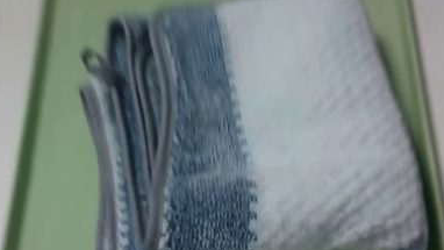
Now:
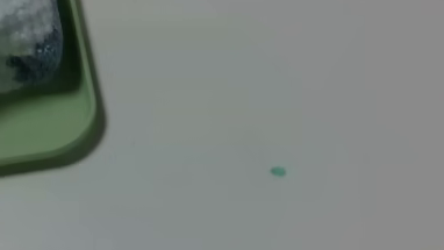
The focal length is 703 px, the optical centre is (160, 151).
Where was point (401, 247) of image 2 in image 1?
out of view
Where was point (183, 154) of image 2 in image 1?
out of view
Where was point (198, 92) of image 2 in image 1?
out of view
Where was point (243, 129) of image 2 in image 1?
out of view
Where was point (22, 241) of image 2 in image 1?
out of view
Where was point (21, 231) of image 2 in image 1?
out of view
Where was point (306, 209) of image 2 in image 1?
out of view
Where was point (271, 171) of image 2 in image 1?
out of view
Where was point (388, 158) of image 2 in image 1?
out of view
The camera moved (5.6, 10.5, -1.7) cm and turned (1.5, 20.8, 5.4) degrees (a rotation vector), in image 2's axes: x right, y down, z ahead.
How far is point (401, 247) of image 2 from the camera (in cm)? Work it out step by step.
Match in image 1: out of view, so can't triangulate
Estimated depth ~ 37.5 cm
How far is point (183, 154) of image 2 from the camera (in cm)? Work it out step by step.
Match in image 1: out of view, so can't triangulate
Estimated depth ~ 39.3 cm
